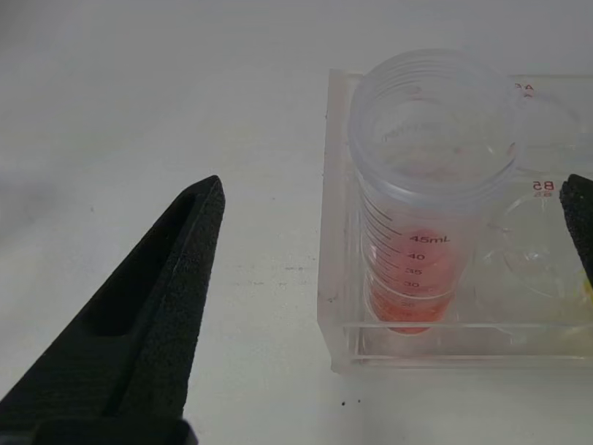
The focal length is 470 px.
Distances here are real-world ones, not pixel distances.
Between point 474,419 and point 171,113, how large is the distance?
0.659 ft

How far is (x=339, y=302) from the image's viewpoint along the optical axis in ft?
0.642

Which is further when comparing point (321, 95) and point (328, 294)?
point (321, 95)

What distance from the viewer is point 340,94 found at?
0.801ft

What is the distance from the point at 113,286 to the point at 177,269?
0.45 inches

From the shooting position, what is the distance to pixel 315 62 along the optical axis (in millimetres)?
255

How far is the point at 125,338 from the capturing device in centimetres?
8.0

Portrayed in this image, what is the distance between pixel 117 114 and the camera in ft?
0.838

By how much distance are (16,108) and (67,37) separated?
5.2 centimetres

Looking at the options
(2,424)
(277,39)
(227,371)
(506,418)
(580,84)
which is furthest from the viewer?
(277,39)

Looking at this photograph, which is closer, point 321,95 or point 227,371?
point 227,371

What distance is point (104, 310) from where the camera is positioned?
8.5 cm

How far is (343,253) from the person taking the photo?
0.205m

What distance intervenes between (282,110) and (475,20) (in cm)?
12.4

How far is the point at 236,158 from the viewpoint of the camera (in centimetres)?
23.5

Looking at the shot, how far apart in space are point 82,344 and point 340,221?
0.475ft

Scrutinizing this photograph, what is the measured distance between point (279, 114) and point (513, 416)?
0.173m

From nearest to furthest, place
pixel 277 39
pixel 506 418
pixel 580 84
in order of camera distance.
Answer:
pixel 506 418
pixel 580 84
pixel 277 39

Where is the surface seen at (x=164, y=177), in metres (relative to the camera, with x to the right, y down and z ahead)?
(-0.062, -0.022, 0.235)

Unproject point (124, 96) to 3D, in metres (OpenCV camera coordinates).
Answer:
(-0.090, -0.067, 0.260)

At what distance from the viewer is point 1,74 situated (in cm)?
27.7

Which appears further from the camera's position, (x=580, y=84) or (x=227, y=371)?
(x=580, y=84)

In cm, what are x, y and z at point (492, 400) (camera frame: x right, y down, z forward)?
(7.5, 6.8, 17.3)
